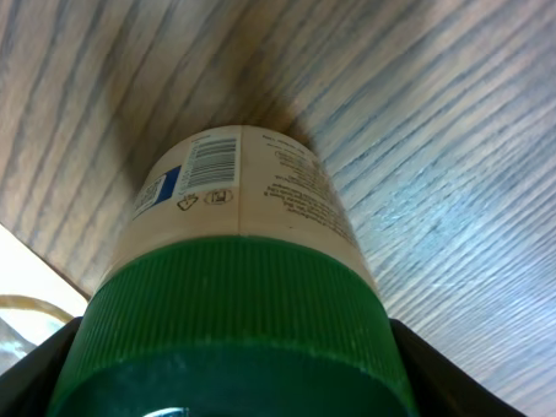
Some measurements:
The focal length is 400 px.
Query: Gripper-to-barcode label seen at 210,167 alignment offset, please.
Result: Left: 9 mm / up: 36 mm.
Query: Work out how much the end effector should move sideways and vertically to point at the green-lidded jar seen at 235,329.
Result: Left: 1 mm / up: 30 mm.
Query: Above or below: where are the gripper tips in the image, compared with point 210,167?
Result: Below.
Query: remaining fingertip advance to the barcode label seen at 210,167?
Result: 22 mm.
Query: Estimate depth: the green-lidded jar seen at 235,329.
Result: 57 mm.
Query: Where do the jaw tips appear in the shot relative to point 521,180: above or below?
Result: Below.
